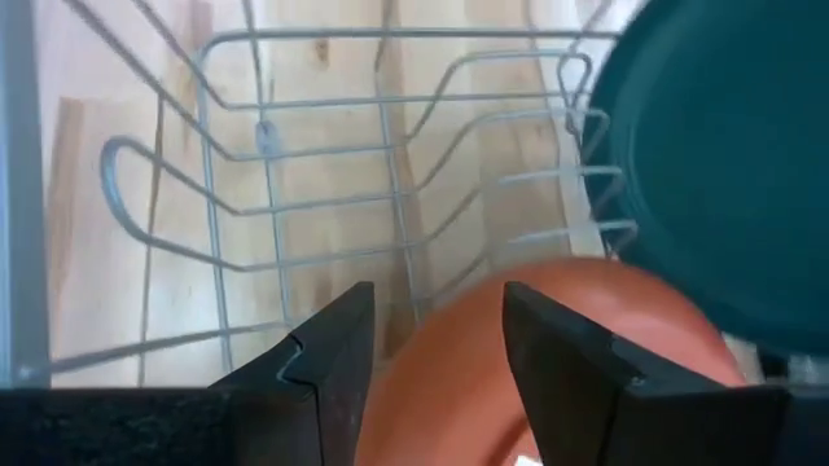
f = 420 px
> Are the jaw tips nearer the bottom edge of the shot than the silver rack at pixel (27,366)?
No.
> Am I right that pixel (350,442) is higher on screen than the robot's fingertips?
No.
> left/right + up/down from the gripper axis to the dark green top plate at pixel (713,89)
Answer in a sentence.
Go 138 millimetres to the right and 48 millimetres up.
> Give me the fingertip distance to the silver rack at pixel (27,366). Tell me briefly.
Around 193 millimetres, I'd say.
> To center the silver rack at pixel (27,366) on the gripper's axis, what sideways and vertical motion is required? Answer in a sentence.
The sideways and vertical offset from the gripper's axis to the silver rack at pixel (27,366) is 176 millimetres to the left and 62 millimetres down.
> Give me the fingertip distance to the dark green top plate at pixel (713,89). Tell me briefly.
Around 191 millimetres, I'd say.
